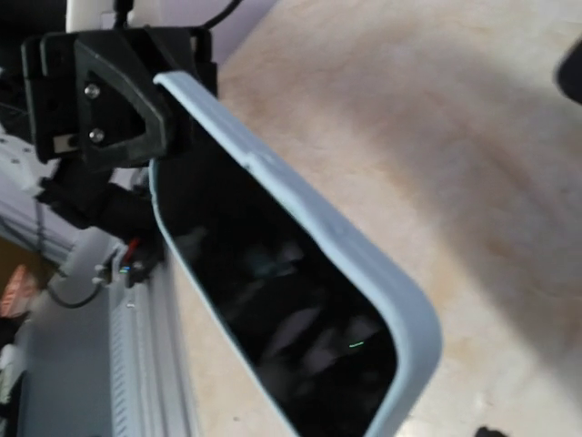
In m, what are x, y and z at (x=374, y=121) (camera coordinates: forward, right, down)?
(0.360, 0.069, -0.077)

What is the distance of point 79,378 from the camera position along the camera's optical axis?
545 millimetres

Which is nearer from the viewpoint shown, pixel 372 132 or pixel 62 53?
pixel 62 53

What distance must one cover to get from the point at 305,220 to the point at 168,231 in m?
0.11

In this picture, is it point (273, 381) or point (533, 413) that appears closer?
point (273, 381)

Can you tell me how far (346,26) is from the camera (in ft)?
1.53

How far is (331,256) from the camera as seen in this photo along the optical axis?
102 mm

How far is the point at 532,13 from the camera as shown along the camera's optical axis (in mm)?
287

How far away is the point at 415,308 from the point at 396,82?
0.31 metres

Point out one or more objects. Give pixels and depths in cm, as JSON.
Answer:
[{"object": "dark phone", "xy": [273, 309], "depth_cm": 14.0}]

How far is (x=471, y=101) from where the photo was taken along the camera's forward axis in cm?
29.4

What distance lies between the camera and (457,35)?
1.093 feet

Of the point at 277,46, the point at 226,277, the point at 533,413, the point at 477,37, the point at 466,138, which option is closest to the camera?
the point at 226,277

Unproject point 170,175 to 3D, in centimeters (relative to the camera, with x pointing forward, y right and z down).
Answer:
(19.1, -4.9, -1.8)

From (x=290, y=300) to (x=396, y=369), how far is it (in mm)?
45

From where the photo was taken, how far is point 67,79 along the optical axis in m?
0.21

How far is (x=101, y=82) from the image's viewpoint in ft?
0.65

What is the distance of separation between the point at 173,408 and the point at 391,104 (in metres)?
0.31
